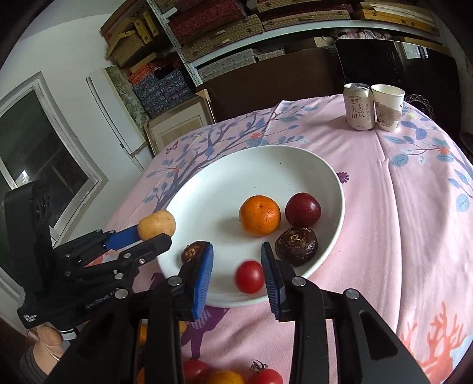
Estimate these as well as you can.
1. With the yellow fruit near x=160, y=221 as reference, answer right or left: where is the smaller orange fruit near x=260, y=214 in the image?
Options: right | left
right
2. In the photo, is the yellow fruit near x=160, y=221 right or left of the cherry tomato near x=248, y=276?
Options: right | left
left
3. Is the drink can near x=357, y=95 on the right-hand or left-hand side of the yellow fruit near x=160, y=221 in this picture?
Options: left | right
right
